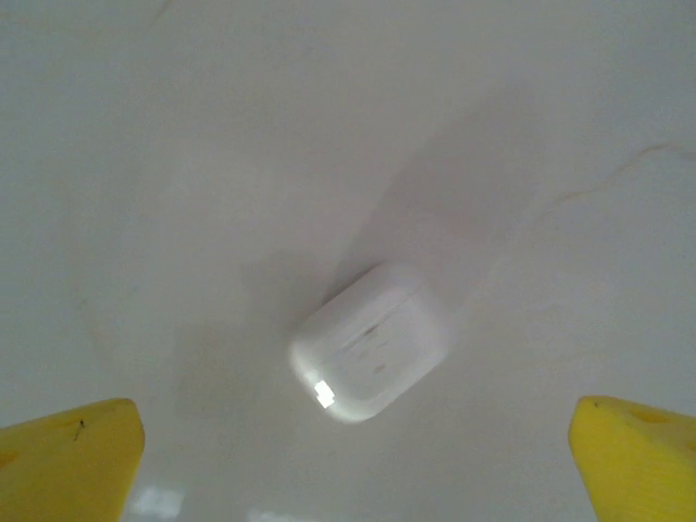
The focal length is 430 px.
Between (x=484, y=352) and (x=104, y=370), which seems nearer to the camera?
(x=104, y=370)

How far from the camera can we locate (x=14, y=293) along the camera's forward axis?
155 mm

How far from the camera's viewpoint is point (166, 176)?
0.540 feet

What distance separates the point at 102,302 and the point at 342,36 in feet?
0.468

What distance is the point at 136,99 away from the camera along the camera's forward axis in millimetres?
164

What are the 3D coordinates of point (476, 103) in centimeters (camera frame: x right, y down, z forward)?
(5.6, -6.8, 18.5)

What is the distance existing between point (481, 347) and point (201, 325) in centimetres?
11.4

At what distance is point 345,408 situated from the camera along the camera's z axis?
0.153 m

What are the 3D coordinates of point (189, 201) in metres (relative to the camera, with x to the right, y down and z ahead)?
(-0.062, -0.023, 0.166)

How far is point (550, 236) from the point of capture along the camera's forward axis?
0.188 meters

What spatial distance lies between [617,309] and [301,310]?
0.141 metres

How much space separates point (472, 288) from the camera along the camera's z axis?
0.595 ft

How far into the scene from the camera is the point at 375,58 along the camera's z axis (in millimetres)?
179

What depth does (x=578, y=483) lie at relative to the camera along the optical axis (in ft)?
0.606

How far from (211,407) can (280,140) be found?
10.8 cm

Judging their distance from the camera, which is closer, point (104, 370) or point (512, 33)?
point (104, 370)

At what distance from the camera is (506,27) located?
0.189m

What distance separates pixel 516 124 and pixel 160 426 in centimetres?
19.2

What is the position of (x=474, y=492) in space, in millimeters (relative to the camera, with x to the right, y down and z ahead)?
(53, 97, 178)

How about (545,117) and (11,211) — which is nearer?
(11,211)

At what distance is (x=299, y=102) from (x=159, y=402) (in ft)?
0.425
